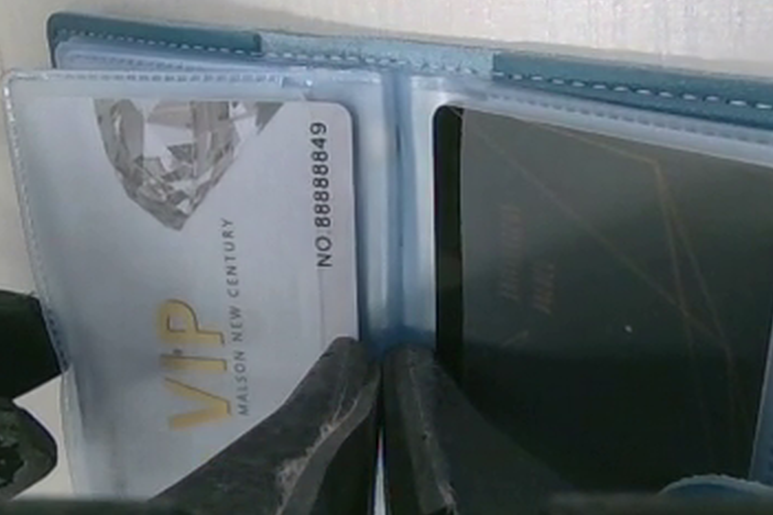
1. Distance of the dark card from the gripper fingertips? [centimeters]
5.1
